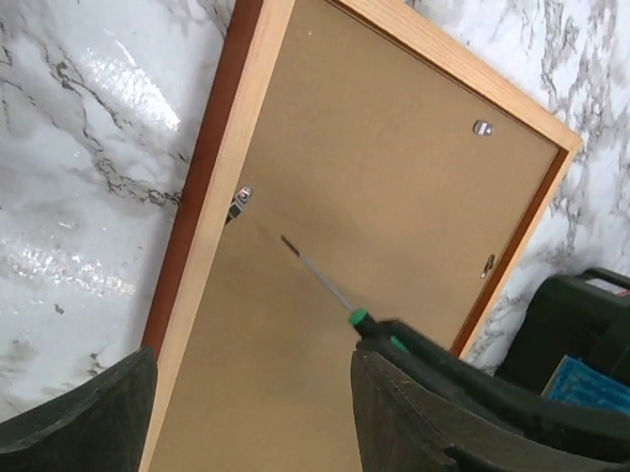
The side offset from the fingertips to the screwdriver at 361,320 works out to 4.4 centimetres to the right.
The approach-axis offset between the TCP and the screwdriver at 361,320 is 5.4 centimetres.
